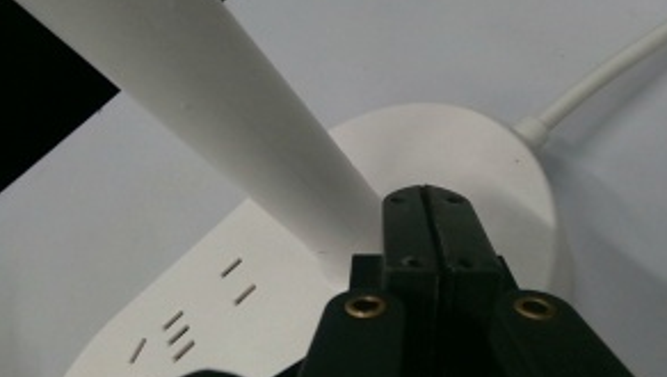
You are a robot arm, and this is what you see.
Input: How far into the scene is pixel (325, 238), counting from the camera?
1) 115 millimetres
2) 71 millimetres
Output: 1)
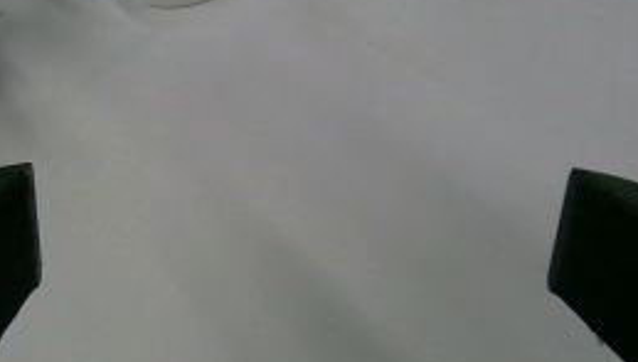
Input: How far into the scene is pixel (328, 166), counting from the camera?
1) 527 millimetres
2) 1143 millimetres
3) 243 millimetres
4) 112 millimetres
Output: 3)
